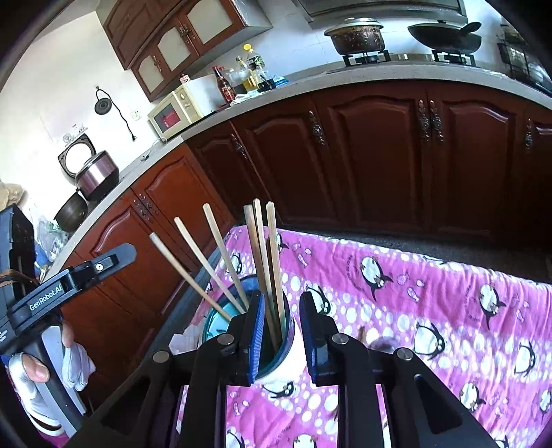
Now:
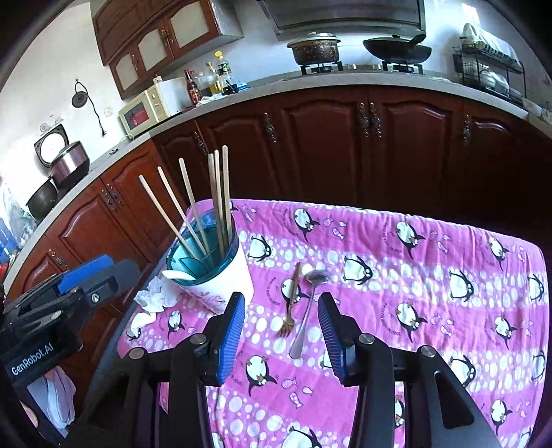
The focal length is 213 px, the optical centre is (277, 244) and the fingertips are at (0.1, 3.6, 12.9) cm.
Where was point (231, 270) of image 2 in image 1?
[284, 363]
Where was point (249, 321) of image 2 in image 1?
[300, 396]
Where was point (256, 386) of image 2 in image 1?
out of view
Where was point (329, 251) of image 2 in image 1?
[401, 315]
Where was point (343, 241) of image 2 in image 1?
[418, 304]
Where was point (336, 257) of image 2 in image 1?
[407, 323]
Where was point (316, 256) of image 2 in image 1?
[384, 319]
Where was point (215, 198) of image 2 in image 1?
[260, 268]
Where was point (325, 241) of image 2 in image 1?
[397, 302]
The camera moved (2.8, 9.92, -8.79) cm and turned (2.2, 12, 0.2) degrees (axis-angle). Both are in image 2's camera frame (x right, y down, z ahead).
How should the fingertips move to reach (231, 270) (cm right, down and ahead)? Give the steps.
Match in image 1: (284, 363)
Lens distortion: too large to triangulate
Depth ≈ 27.7 cm
Right of the camera ≈ -6.2 cm
Down from the camera ≈ 3.4 cm
Offset = (right, down, depth) - fingertips = (-6.2, 3.4, 27.7) - (0.1, 3.6, 12.9) = (-6.3, -0.2, 14.8) cm
If I closed now, would that point be between the fingertips? no
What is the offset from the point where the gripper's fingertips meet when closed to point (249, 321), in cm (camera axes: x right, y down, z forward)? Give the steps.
Match in image 1: (300, 396)
Lens distortion: too large to triangulate
Depth ≈ 32.3 cm
Right of the camera ≈ -4.6 cm
Down from the camera ≈ 12.3 cm
Offset = (right, down, depth) - fingertips = (-4.6, 12.3, 32.3) - (0.1, 3.6, 12.9) = (-4.7, 8.7, 19.4) cm
If I closed now, would that point be between the fingertips? no
